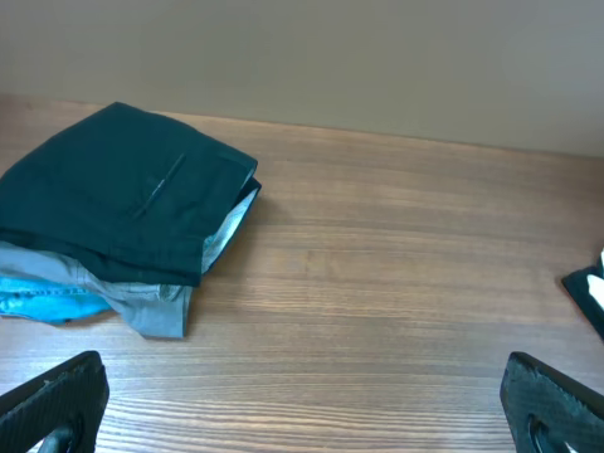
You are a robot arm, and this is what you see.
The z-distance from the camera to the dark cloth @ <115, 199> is 50.4 centimetres.
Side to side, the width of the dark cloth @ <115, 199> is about 25.8 centimetres.
